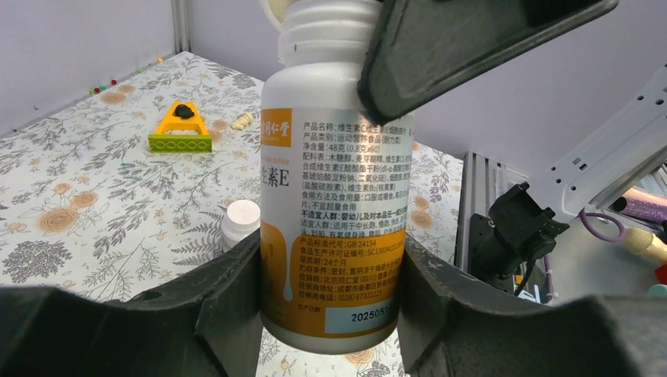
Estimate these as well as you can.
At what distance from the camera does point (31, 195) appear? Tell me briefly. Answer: The range from the camera to point (31, 195) is 17.6 inches.
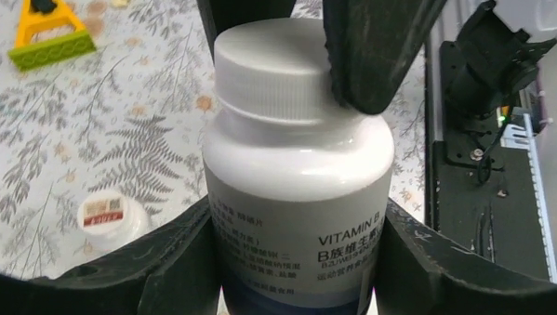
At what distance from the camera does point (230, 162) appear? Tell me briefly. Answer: The range from the camera to point (230, 162) is 3.5 inches.
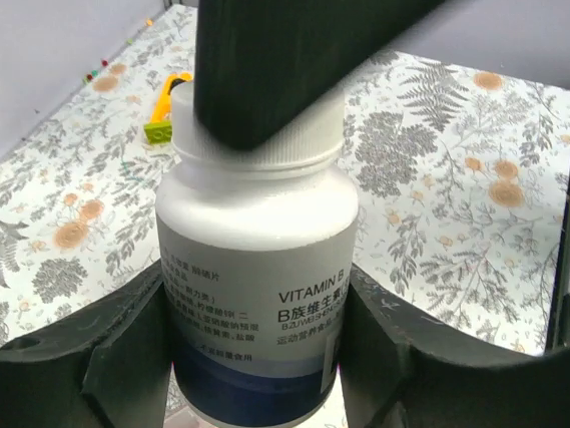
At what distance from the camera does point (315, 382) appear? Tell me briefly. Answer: The range from the camera to point (315, 382) is 4.4 inches.
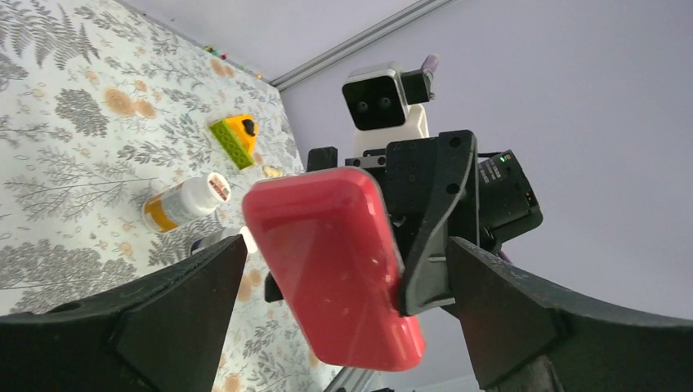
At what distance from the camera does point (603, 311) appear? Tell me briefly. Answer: The range from the camera to point (603, 311) is 2.8 inches.
